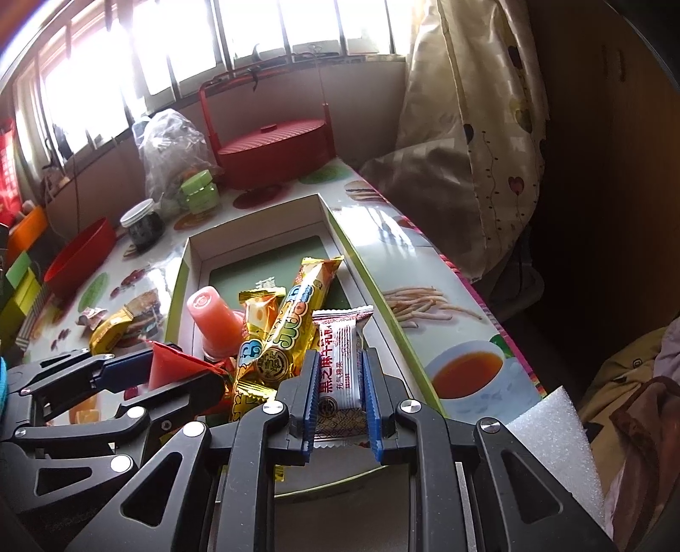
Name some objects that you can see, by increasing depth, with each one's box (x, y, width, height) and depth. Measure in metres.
- yellow snack wrapper: [232, 381, 44, 40]; 0.118 m
- yellow snack wrapper: [257, 256, 87, 131]; 0.144 m
- yellow snack wrapper: [232, 287, 54, 134]; 0.168 m
- black jar: [120, 199, 44, 52]; 0.328 m
- green plastic container: [181, 170, 38, 44]; 0.344 m
- clear plastic bag: [135, 109, 82, 110]; 0.355 m

